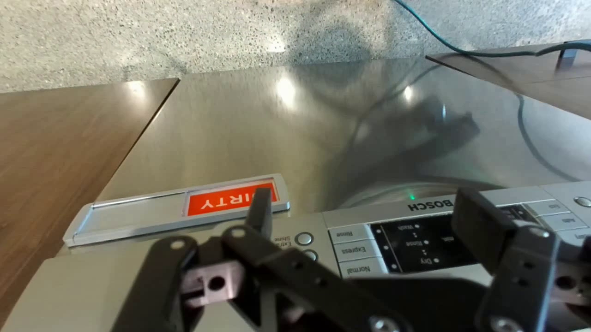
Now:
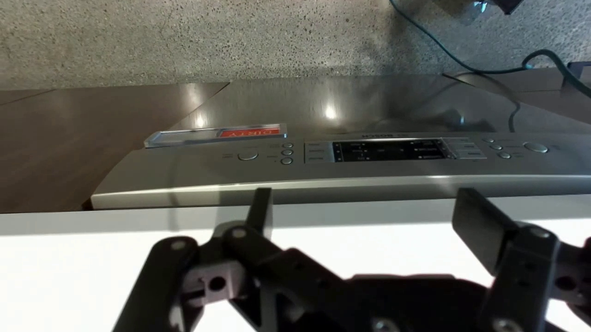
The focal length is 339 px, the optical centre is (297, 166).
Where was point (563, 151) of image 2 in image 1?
out of view
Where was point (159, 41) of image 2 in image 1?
[79, 27]
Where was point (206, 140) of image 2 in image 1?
[167, 226]
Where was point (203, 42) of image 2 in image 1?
[138, 26]
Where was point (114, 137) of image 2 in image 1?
[19, 205]
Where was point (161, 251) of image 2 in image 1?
on the gripper
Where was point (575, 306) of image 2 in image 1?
on the gripper
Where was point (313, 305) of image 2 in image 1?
on the gripper
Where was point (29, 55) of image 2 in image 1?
out of view
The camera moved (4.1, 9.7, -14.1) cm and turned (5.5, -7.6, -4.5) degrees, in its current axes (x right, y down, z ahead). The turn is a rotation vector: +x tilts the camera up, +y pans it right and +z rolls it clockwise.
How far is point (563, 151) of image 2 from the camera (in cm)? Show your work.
Match in image 1: out of view, so can't triangulate
Depth ≈ 34.7 cm
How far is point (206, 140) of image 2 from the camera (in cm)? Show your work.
Match in image 1: (167, 226)
Lens distortion: small
With the camera's turn undone = (167, 226) rotated by (-5.5, 7.6, 4.5) degrees = (209, 248)
Disparity in y = 248 − 140 = 108 px
Pixels from centre = 248 − 166 = 82 px
Depth = (focal length × move down − pixels from centre × move ahead) ÷ disparity = (339 × 9.7 − 82 × (-14.1)) ÷ 108 = (3288.3 − (-1156.2)) ÷ 108 = 4444.5 ÷ 108 = 41.2 cm
